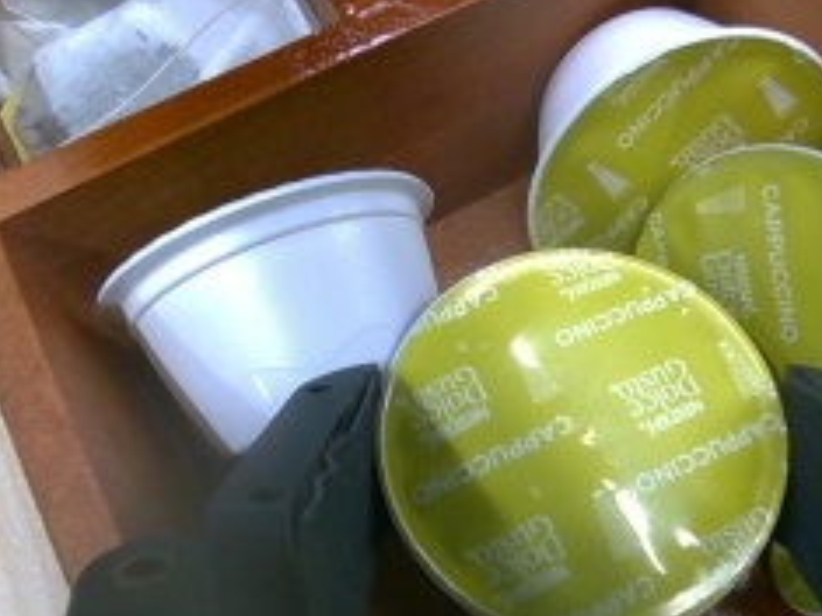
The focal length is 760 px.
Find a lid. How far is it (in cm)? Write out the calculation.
Position in the image: (582, 432)
Edges: (383, 446), (785, 446)
Size in the image = 785 - 383 = 402 px
Physical size ≈ 4.5 cm
Distance = focal length · physical size / size in the image = 760 · 4.5 / 402 = 8.5 cm
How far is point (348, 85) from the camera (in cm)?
11.1
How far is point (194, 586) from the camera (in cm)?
6.0
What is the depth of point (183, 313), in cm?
9.8
